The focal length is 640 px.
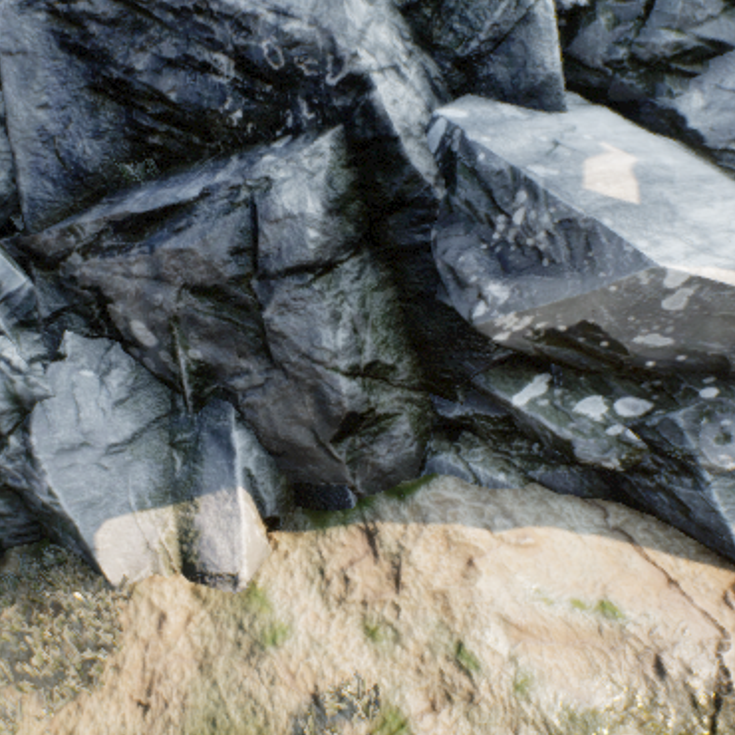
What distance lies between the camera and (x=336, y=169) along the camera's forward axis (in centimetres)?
728

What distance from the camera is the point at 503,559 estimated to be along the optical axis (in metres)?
8.18

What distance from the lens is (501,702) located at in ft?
23.0

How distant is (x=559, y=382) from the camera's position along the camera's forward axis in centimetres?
867

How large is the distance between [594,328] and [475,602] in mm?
3476

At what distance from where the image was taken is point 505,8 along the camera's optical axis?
7596 mm

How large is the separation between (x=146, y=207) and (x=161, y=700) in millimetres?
5778

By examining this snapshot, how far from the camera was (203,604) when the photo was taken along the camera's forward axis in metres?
7.97

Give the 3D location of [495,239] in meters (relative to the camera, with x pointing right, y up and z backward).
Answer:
(1.43, 1.49, -7.44)

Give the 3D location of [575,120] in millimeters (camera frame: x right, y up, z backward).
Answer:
(2471, 3016, -7894)

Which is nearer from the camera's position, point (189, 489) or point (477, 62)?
point (477, 62)

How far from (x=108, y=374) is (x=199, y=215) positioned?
9.03 feet

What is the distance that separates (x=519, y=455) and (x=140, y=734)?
18.9ft

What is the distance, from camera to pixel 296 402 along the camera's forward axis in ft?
26.4

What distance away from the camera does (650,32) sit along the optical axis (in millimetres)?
8241

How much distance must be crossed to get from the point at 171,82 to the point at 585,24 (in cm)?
527

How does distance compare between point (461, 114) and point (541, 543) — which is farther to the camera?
point (541, 543)

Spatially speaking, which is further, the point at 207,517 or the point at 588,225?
the point at 207,517

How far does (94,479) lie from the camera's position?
26.8ft

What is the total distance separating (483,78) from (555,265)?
2606 mm

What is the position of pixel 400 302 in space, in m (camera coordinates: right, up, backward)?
(0.38, 0.84, -8.23)
